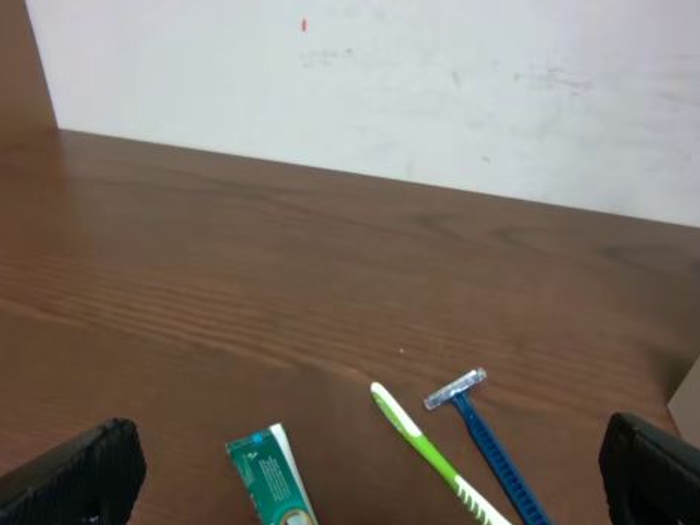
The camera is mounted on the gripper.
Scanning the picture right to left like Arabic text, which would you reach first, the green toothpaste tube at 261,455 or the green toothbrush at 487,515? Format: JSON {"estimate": "the green toothbrush"}
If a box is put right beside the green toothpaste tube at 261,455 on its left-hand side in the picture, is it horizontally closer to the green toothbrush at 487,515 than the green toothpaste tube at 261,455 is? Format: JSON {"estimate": "no"}
